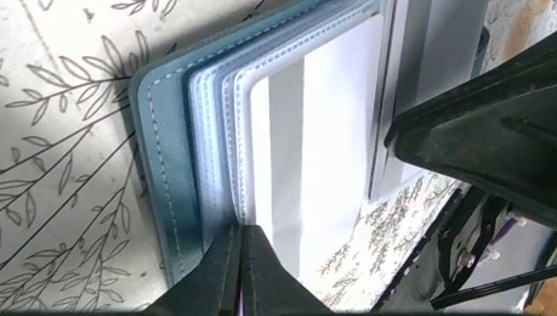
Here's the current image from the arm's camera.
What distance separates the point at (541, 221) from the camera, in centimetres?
21.2 centimetres

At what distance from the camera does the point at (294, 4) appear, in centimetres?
13.9 centimetres

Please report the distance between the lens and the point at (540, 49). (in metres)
0.175 metres

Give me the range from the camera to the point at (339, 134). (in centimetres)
16.2 centimetres

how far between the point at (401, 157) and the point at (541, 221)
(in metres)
0.077 metres

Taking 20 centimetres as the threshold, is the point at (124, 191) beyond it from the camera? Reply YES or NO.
NO

